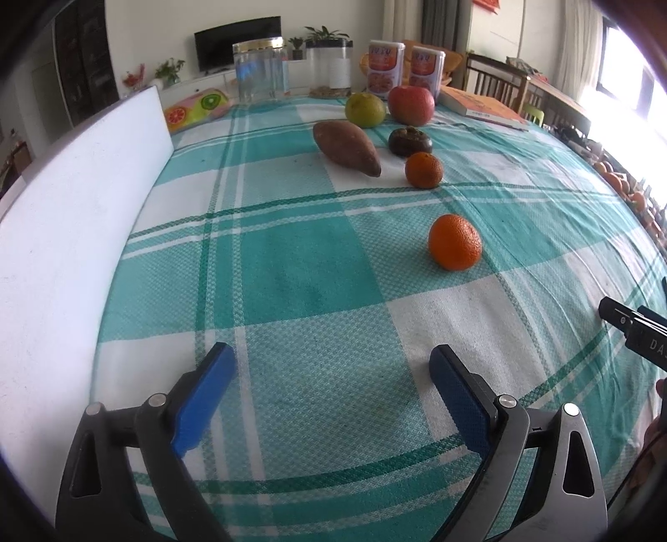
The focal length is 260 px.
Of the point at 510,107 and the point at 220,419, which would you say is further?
the point at 510,107

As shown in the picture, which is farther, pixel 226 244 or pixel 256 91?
pixel 256 91

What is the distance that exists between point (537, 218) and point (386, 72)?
1.140 feet

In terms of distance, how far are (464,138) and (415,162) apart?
0.607ft

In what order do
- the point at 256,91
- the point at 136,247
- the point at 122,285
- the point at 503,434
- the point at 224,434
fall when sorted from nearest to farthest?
1. the point at 503,434
2. the point at 224,434
3. the point at 122,285
4. the point at 136,247
5. the point at 256,91

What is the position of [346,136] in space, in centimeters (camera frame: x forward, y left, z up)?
(19.4, -1.3, 11.8)

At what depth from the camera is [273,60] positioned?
29.4 centimetres

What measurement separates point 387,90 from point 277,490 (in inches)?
20.53

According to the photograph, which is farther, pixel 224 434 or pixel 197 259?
pixel 197 259

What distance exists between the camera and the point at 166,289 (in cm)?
13.6

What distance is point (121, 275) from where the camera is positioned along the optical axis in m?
0.14

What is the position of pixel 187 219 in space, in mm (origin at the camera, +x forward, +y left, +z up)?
(175, 111, 44)

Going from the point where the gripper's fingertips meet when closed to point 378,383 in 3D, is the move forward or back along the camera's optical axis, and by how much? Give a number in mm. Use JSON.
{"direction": "back", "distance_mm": 24}

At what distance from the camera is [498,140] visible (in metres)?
0.30

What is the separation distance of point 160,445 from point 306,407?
6.5cm

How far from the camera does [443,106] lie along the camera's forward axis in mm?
396

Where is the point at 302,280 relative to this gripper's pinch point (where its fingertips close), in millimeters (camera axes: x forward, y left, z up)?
(10, 15, 32)

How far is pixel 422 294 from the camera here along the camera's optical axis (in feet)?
0.44

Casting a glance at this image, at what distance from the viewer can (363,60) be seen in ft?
1.22

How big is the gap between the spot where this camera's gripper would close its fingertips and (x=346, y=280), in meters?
0.04

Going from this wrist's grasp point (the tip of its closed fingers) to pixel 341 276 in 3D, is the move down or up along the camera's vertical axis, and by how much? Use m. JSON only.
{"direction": "up", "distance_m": 0.034}

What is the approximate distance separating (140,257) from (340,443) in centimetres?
17.7

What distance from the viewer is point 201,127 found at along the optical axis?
1.024 feet

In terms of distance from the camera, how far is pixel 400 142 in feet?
0.73

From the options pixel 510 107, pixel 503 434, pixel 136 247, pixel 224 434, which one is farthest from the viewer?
pixel 510 107

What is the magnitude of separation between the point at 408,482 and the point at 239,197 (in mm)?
212

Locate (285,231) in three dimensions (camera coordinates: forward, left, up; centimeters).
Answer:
(16.4, 2.9, 2.9)
